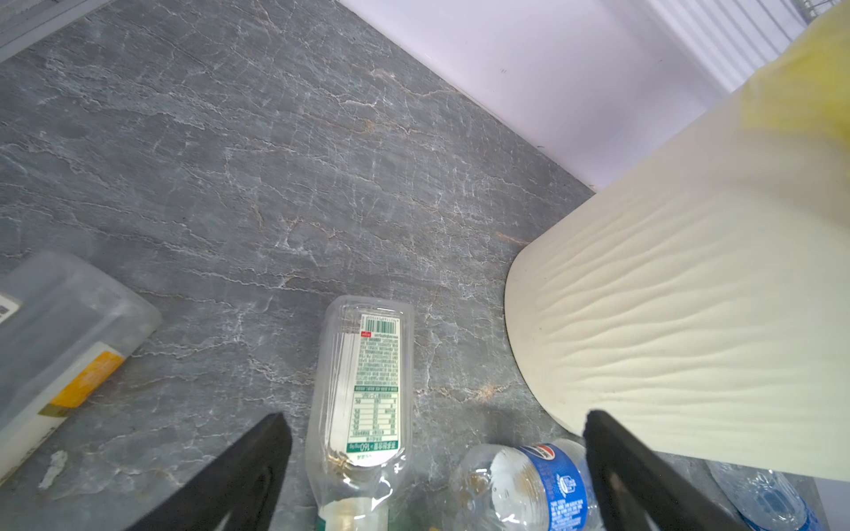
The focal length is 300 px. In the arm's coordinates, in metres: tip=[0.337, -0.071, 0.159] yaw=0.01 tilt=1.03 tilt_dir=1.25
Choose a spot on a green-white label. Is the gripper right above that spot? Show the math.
Green-white label: at (363, 390)
Going straight down, the gripper lands at: (349, 432)
Offset right in the picture ≈ 0.005 m
Offset up in the picture ≈ 0.021 m
Picture right, in the arm's axes = (cos(yaw), sin(yaw)) = (cos(0.01), sin(0.01)) = (1.000, 0.010)
Picture up, in the arm's axes = (-sin(yaw), cos(yaw)) = (-0.010, 1.000)
Move = offset right · picture right + offset up · picture up = 0.005 · (1.000, 0.010) + 0.021 · (-0.010, 1.000) = (0.005, 0.021) m
New position = tip + move = (0.337, -0.071) + (0.005, 0.021) = (0.342, -0.050) m
Length of the move = √(0.005² + 0.021²) = 0.022 m
Lined up (within 0.02 m)? 0.022 ≥ 0.02, so no
